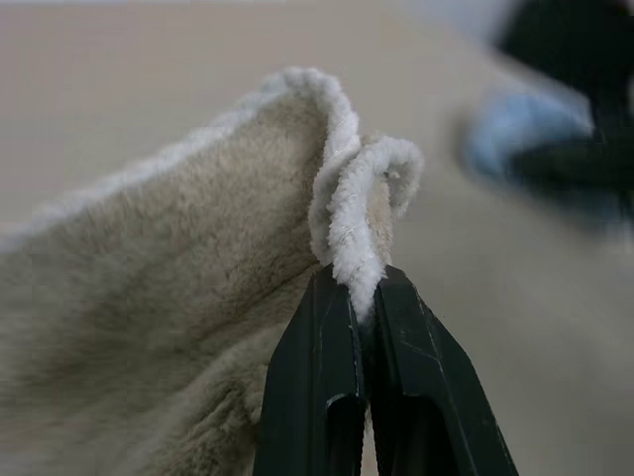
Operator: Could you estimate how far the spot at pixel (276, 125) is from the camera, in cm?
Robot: Approx. 11.2 cm.
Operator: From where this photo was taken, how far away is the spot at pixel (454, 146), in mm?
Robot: Approx. 378 mm.
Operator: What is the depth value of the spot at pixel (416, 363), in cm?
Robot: Approx. 6.3 cm.
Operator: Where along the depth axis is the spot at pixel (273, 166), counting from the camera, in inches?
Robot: Approx. 4.3 in.
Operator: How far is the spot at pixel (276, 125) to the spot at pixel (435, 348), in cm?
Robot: Approx. 7.5 cm.
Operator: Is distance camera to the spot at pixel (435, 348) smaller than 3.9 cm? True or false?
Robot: False.
